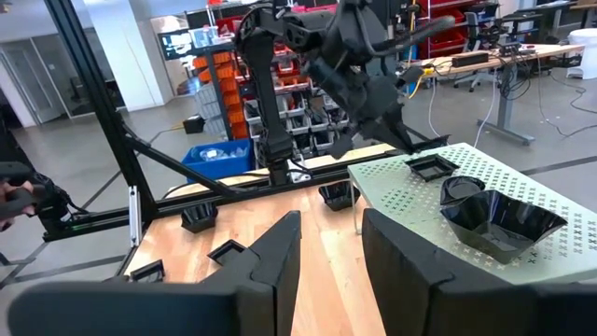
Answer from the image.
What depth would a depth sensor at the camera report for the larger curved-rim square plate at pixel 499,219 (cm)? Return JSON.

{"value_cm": 35.3}

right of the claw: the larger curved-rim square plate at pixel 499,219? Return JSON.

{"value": true}

